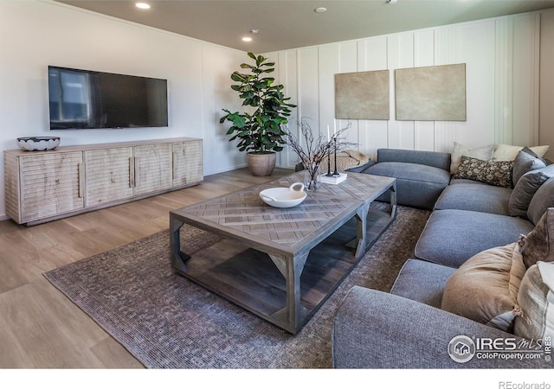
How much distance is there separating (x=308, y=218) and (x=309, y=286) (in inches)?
17.7

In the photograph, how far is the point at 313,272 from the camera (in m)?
2.29

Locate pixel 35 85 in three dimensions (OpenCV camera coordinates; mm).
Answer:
(-2725, -1233, 3660)

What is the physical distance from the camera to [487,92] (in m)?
4.43

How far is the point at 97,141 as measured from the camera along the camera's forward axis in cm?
428

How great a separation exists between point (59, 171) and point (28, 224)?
2.01 ft

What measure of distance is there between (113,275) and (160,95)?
3268 millimetres

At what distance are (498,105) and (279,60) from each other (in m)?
3.81

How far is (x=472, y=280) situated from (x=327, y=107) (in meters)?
5.18

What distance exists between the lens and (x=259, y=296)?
2.01 metres

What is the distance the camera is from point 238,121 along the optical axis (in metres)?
5.56

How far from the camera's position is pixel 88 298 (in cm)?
203

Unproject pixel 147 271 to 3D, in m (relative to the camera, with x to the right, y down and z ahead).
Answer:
(-0.95, 0.56, 2.39)

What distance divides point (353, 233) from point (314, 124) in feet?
11.9

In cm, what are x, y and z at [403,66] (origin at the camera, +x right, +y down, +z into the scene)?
(194, -197, 497)

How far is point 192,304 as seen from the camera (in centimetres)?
197

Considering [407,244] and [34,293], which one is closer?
[34,293]

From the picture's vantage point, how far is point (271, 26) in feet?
15.0

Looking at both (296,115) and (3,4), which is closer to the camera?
(3,4)

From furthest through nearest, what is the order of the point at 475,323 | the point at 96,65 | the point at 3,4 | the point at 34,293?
1. the point at 96,65
2. the point at 3,4
3. the point at 34,293
4. the point at 475,323

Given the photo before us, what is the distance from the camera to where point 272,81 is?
5621mm

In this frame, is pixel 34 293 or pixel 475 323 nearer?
pixel 475 323

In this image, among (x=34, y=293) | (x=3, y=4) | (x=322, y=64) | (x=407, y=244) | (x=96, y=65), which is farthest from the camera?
(x=322, y=64)
